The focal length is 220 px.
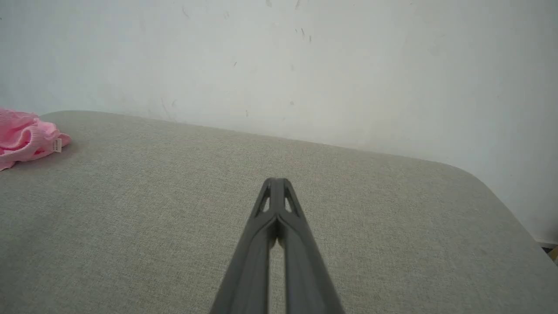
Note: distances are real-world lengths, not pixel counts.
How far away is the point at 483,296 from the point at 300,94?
1.583 ft

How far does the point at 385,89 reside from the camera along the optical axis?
19.78 inches

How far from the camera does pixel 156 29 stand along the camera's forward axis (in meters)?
0.524

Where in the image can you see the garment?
(26, 138)

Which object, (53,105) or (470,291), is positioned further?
(53,105)

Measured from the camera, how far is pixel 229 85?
0.573 m

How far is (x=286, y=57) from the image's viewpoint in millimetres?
505

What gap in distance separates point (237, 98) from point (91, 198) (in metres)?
0.404

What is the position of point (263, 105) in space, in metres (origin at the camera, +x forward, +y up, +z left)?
(0.587, 0.141, 0.043)

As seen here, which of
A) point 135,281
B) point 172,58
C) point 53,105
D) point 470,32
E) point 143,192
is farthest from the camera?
point 53,105

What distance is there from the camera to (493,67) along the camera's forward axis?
431mm

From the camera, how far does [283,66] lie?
0.518m

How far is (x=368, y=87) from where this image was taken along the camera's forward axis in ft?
1.669

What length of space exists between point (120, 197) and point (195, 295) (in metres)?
0.174

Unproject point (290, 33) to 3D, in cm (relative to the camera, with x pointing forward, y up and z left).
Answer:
(47.6, 27.5, -2.4)

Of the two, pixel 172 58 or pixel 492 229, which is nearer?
pixel 492 229

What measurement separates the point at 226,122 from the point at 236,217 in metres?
0.421

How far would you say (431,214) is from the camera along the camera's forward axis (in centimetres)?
31.7
